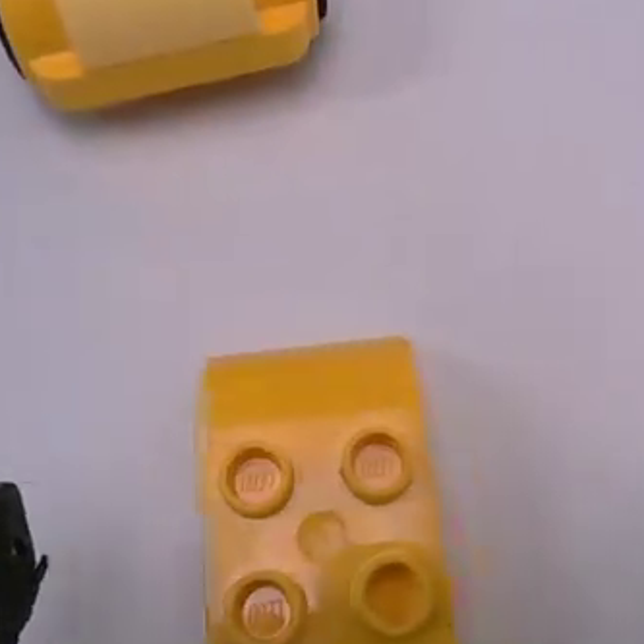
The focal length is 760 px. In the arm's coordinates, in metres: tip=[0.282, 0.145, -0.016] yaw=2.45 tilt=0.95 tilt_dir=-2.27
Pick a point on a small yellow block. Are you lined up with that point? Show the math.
Small yellow block: pixel (325, 519)
Spot straight below the gripper: (365, 523)
Error right in the image ≈ -0.006 m
Error up in the image ≈ 0.001 m
Image right, in the arm's axes = (cos(yaw), sin(yaw)) = (cos(2.45), sin(2.45)) = (-0.770, 0.638)
Image up, in the arm's axes = (-sin(yaw), cos(yaw)) = (-0.638, -0.770)
Move = error right · image right + error up · image up = -0.006 · (-0.770, 0.638) + 0.001 · (-0.638, -0.770) = (0.004, -0.005) m
Target = tip + move = (0.282, 0.145) + (0.004, -0.005) = (0.286, 0.140) m
Distance to move = √(0.004² + (-0.005)²) = 0.006 m
Lined up (within 0.02 m)? 0.006 < 0.02, so yes
